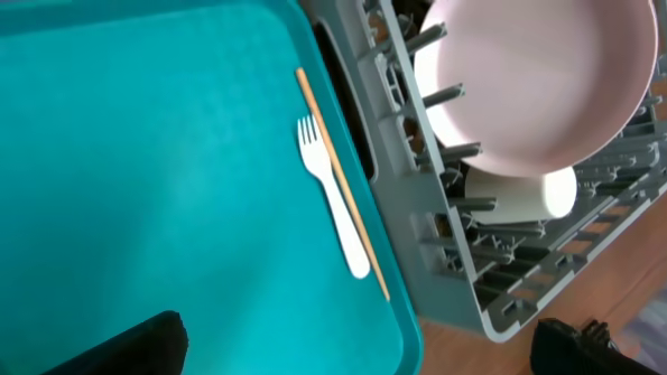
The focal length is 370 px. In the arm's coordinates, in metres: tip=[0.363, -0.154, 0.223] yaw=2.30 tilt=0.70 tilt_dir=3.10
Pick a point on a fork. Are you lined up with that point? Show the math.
Fork: pixel (315, 155)
Spot straight below the gripper: (214, 250)
Offset right in the picture ~ 0.084 m
Offset up in the picture ~ 0.083 m
Picture right, in the arm's axes = (cos(yaw), sin(yaw)) = (cos(2.30), sin(2.30)) = (-0.666, 0.746)
Picture up, in the arm's axes = (-sin(yaw), cos(yaw)) = (-0.746, -0.666)
Move = offset right * picture right + offset up * picture up = 0.084 * (-0.666, 0.746) + 0.083 * (-0.746, -0.666) = (-0.118, 0.007) m
New position = tip + move = (0.363, -0.154) + (-0.118, 0.007) = (0.245, -0.147) m
Distance to move = sqrt((-0.118)**2 + 0.007**2) = 0.118 m
Lined up (within 0.02 m)? 0.118 >= 0.02, so no
